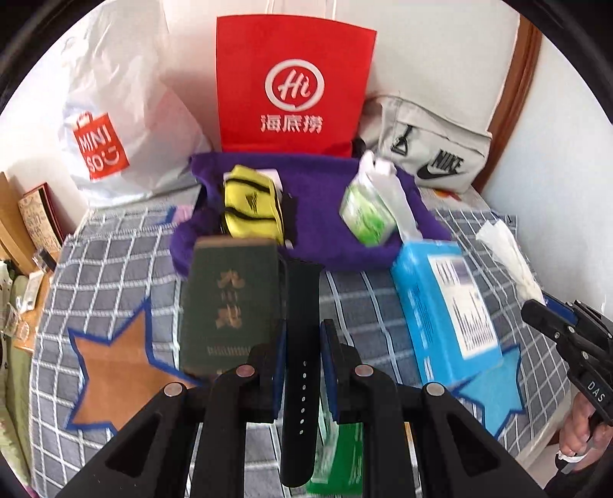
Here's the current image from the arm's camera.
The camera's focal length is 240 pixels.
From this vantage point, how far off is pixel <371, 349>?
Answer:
22.1 cm
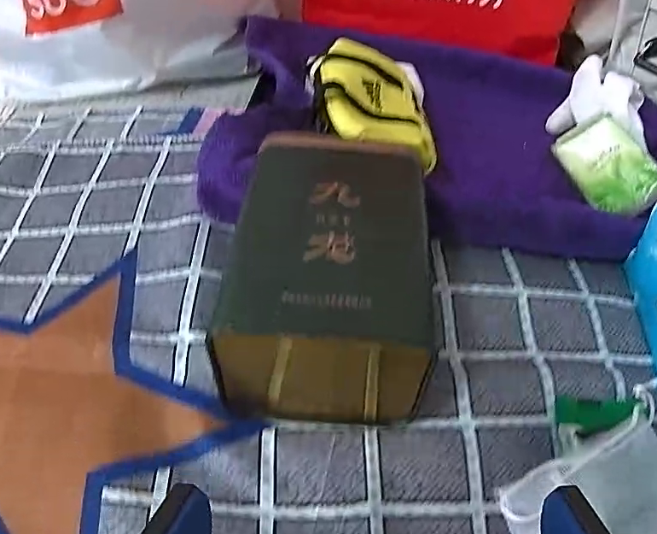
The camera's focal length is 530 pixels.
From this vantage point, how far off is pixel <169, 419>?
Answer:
20.9 cm
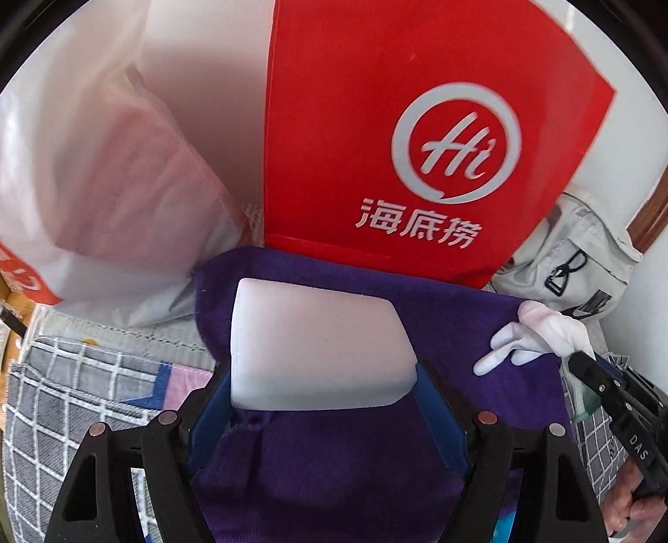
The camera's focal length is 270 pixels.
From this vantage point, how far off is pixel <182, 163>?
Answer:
13.2 cm
